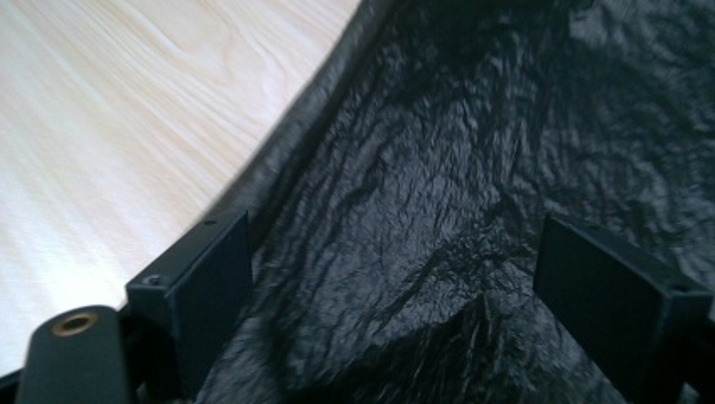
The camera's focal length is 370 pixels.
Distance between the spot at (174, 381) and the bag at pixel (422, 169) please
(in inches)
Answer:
Estimated: 4.4 inches.
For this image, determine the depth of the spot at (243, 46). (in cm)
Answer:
It's roughly 18.2 centimeters from the lens.
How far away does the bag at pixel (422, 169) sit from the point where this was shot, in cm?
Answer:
The camera is 14.9 centimeters from the bag at pixel (422, 169).
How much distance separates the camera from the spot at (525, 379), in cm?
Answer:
The spot at (525, 379) sits about 11.4 centimeters away.
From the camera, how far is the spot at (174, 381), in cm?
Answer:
It's roughly 6.5 centimeters from the lens.
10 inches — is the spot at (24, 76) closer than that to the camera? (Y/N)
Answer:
Y
